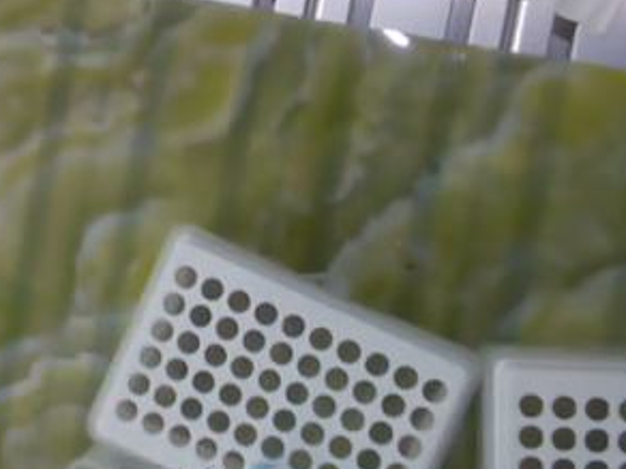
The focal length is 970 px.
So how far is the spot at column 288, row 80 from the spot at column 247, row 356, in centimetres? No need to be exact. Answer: It comes to 12 cm.
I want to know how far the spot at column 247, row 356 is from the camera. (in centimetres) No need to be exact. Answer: That's 33 cm.
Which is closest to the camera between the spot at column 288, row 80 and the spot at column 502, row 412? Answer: The spot at column 502, row 412, by the look of it.
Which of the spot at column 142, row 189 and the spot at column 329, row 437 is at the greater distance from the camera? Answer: The spot at column 142, row 189, by depth.
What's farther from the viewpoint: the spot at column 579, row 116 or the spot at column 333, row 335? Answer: I think the spot at column 579, row 116.
